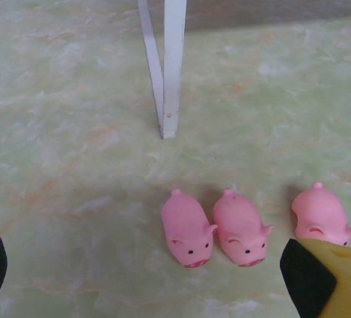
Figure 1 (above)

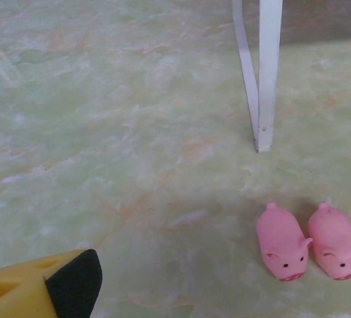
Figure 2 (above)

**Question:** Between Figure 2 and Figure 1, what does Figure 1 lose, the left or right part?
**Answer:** left

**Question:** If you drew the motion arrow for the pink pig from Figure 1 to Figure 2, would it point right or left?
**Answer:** right

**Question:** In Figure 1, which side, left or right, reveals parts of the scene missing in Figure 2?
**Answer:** right

